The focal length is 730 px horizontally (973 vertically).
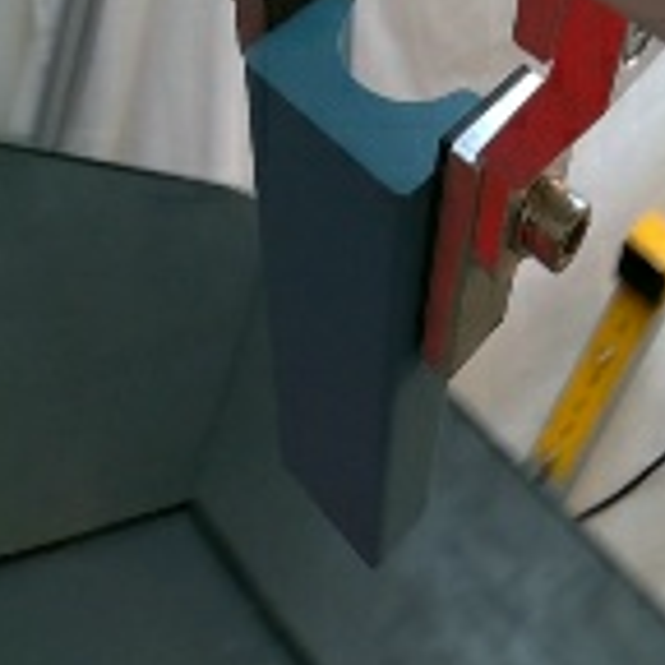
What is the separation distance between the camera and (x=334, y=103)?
122 millimetres

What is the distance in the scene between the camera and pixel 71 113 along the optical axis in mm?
1011

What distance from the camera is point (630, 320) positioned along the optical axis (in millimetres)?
583

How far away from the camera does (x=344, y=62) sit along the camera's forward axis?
0.13 metres

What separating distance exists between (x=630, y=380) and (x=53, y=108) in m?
0.79

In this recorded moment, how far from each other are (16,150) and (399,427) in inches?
17.27

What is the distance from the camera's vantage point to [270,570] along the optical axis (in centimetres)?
55.9

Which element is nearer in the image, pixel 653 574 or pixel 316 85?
pixel 316 85

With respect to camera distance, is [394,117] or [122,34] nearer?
[394,117]

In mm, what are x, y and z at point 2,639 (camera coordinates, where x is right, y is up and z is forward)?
(-200, -140, 427)

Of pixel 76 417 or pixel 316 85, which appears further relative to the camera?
pixel 76 417

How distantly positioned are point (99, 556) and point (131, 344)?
12.4cm

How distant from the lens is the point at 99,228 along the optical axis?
0.55 m

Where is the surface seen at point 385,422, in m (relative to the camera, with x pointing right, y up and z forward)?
(0.011, -0.014, 0.143)

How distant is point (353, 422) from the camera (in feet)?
0.50

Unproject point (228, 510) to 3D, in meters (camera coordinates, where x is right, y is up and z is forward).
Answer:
(-0.085, -0.109, 0.585)

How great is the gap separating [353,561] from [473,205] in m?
0.47

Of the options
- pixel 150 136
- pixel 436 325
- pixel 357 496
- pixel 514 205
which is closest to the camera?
pixel 514 205

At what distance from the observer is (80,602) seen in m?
0.48

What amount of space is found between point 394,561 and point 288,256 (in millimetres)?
441

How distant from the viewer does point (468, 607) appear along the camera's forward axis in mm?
533

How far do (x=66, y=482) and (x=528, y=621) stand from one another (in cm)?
34.3

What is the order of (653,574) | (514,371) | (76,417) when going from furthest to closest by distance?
(514,371) → (653,574) → (76,417)
